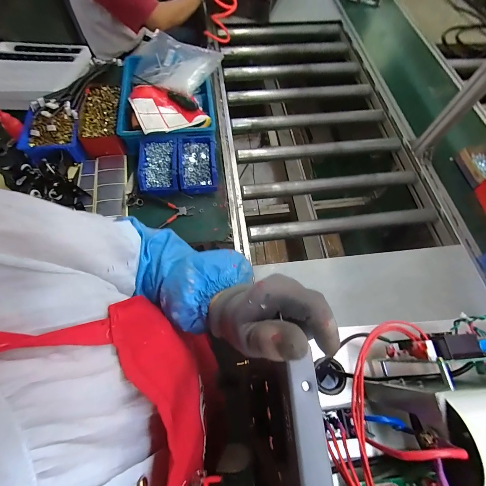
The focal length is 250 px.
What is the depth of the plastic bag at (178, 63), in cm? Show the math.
Endpoints: (134, 52), (207, 78)
Physical span ≈ 26.0 cm
Span in pixels = √((207 − 134)² + (78 − 52)²) = 77 px
Distance = focal length × physical span / span in pixels = 250 × 26.0 / 77 = 84.4 cm
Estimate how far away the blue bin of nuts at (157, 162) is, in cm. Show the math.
Endpoints: (157, 136), (157, 195)
Physical span ≈ 16.6 cm
Span in pixels = 195 − 136 = 59 px
Distance = focal length × physical span / span in pixels = 250 × 16.6 / 59 = 70.3 cm
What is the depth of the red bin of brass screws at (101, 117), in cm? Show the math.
Endpoints: (97, 85), (102, 156)
Physical span ≈ 22.1 cm
Span in pixels = √((102 − 97)² + (156 − 85)²) = 71 px
Distance = focal length × physical span / span in pixels = 250 × 22.1 / 71 = 77.8 cm
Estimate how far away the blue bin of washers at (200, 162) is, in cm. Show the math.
Endpoints: (197, 136), (197, 194)
Physical span ≈ 17.1 cm
Span in pixels = 194 − 136 = 58 px
Distance = focal length × physical span / span in pixels = 250 × 17.1 / 58 = 73.7 cm
